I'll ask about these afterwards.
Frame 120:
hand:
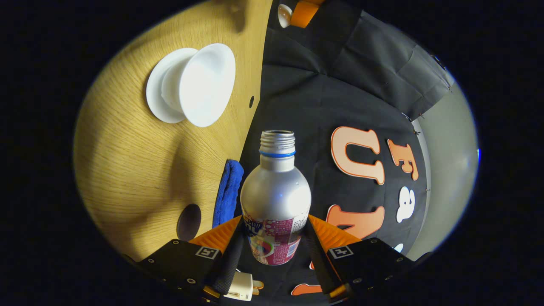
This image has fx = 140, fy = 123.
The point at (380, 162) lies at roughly 22.8 inches from the camera.
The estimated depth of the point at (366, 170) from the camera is 21.7 inches.
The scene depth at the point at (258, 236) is 4.1 inches.
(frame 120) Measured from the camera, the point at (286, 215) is 3.6 inches away.
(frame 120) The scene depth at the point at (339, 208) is 19.0 inches.
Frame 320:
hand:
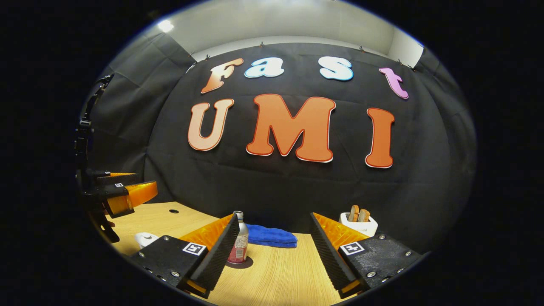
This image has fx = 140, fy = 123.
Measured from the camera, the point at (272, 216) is 21.5 inches away.
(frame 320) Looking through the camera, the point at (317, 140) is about 20.9 inches away.
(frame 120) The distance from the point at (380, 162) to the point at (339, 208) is 15.3 inches.
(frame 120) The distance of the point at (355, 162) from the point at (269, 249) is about 24.1 inches.
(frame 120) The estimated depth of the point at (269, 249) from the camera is 4.2 inches.
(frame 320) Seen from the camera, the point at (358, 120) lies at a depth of 19.7 inches.
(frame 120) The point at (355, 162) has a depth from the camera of 22.3 inches.
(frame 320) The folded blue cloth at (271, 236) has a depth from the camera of 19.0 inches.
